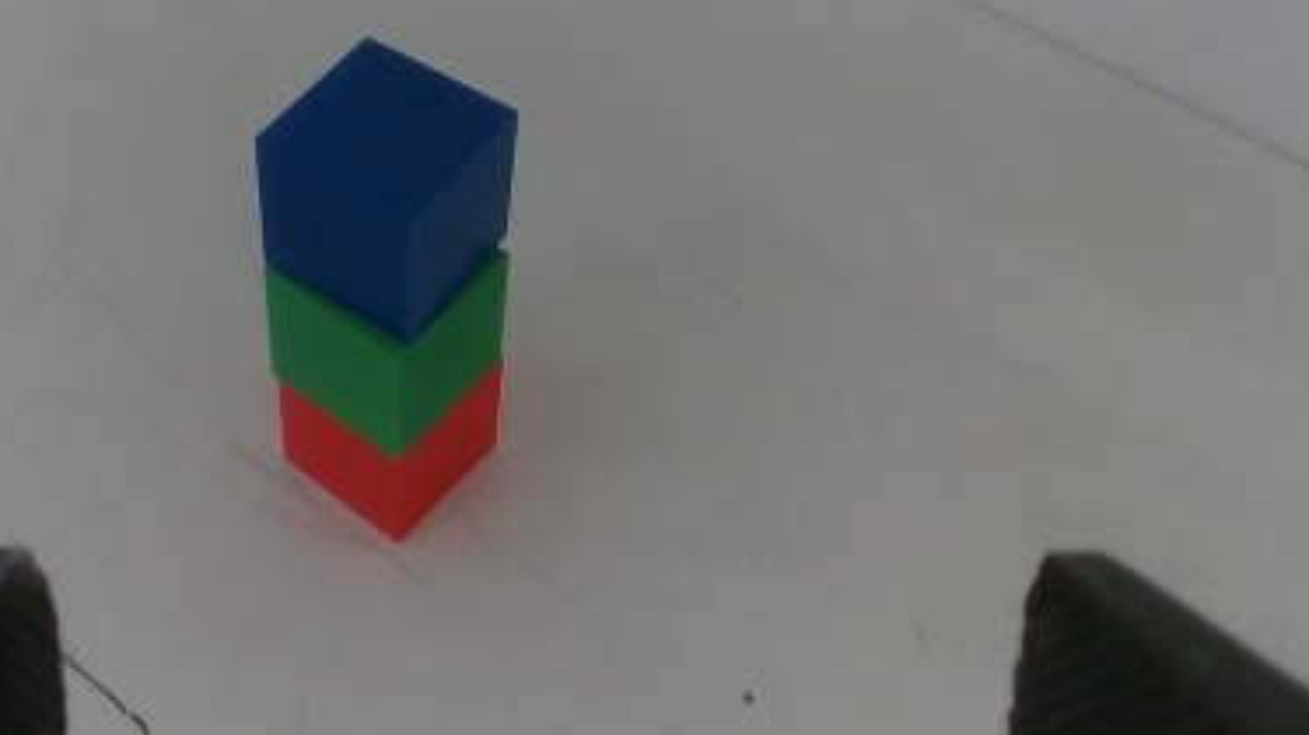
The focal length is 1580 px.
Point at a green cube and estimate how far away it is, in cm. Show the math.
Location: (379, 379)
Opposite edges: (275, 366), (499, 349)
Span in pixels = √((499 − 275)² + (366 − 349)²) = 225 px
Actual span ≈ 6.8 cm
Depth = focal length × actual span / span in pixels = 1580 × 6.8 / 225 = 47.8 cm
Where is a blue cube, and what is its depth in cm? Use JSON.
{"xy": [386, 152], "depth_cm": 40.9}
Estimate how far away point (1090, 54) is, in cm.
68.5
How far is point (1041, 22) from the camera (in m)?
0.693
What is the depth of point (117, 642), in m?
0.475
